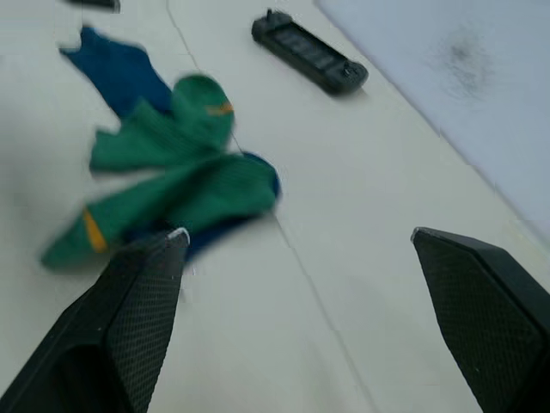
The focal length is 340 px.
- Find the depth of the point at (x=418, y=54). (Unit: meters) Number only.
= 0.565
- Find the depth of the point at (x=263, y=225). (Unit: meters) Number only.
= 0.316
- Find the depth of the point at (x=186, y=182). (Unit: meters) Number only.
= 0.270
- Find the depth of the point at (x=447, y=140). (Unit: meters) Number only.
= 0.550
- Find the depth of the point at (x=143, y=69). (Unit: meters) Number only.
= 0.391
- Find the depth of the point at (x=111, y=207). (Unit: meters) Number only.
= 0.234
